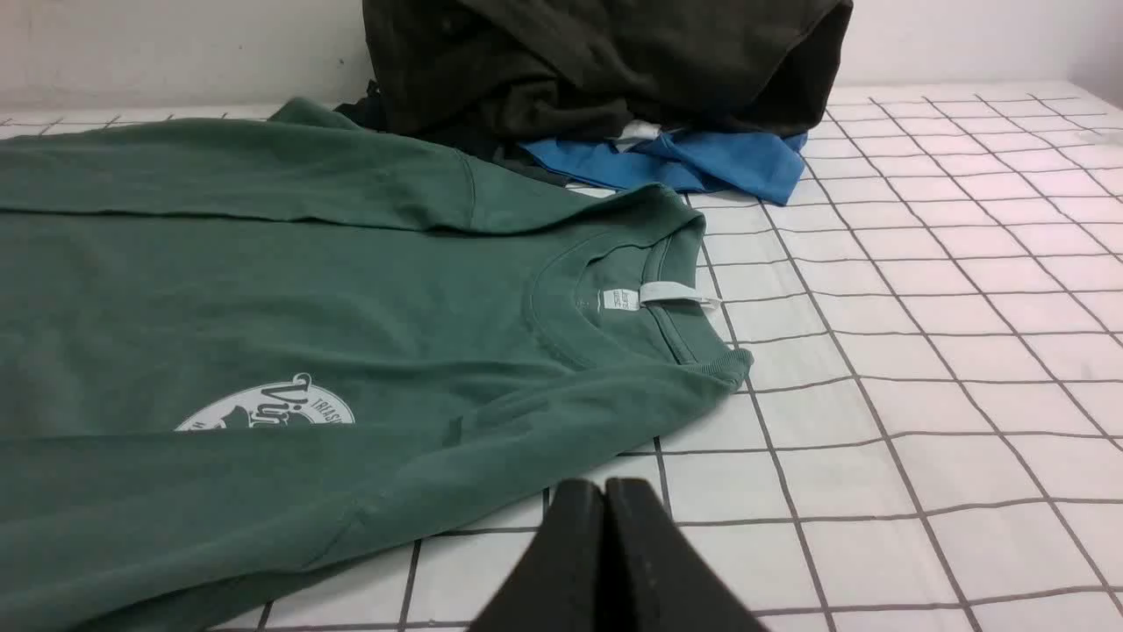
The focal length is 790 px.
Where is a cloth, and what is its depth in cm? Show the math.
Pixel: (696, 161)
Opposite edges: (538, 161), (802, 169)
Apparent size = sqrt((802 - 538)^2 + (169 - 161)^2) = 264 px
Real size: about 18.9 cm
Distance from the camera = focal length * real size / apparent size = 790 * 18.9 / 264 = 56.6 cm
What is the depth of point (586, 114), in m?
0.587
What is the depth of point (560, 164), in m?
0.587
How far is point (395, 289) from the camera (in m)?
0.459
